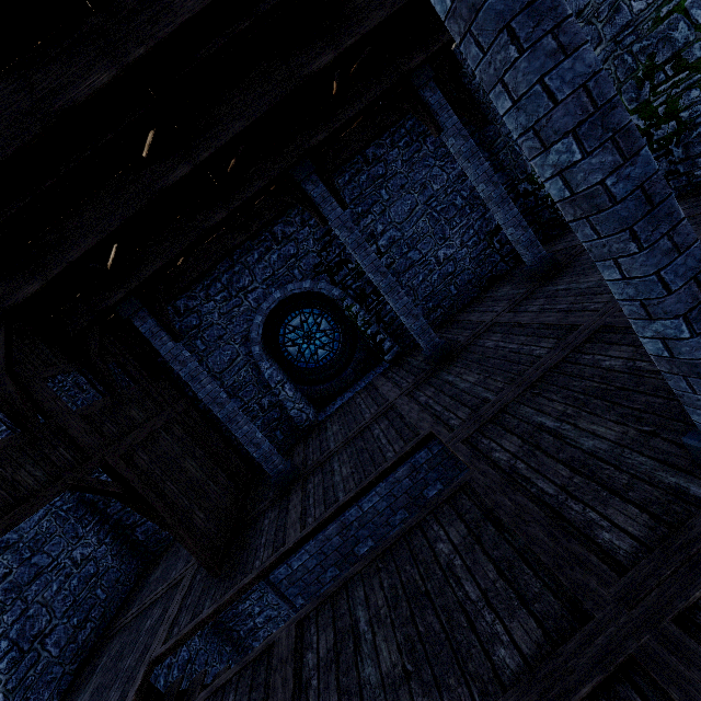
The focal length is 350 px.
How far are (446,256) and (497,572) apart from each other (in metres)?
9.30

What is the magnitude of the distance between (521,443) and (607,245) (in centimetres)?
284

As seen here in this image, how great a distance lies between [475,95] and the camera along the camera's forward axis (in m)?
9.87

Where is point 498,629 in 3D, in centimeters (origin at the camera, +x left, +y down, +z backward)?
(-115, 217, -272)

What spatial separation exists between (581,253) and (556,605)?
7.90 m

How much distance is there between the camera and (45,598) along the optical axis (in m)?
7.80

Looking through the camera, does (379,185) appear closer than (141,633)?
No

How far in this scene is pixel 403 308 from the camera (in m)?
8.05

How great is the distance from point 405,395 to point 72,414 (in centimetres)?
637

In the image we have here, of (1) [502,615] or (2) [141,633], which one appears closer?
(1) [502,615]

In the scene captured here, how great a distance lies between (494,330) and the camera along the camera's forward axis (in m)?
7.78

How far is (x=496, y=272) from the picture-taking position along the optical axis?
11.1 meters

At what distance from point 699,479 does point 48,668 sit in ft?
36.6

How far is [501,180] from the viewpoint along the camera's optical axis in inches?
422

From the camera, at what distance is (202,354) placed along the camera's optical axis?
10.3m

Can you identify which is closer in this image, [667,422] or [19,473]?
[667,422]

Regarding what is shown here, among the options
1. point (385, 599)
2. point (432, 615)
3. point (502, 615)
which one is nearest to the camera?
point (502, 615)

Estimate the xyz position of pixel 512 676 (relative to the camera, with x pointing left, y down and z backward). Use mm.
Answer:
(-1117, 2253, -2424)

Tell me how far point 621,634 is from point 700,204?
24.8ft

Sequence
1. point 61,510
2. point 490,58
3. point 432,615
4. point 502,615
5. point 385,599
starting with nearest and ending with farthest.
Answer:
point 490,58 < point 502,615 < point 432,615 < point 385,599 < point 61,510

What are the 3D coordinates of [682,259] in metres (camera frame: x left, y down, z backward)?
(-1.87, -0.51, -1.97)

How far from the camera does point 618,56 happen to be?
258 inches

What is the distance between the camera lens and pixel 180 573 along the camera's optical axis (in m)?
8.09
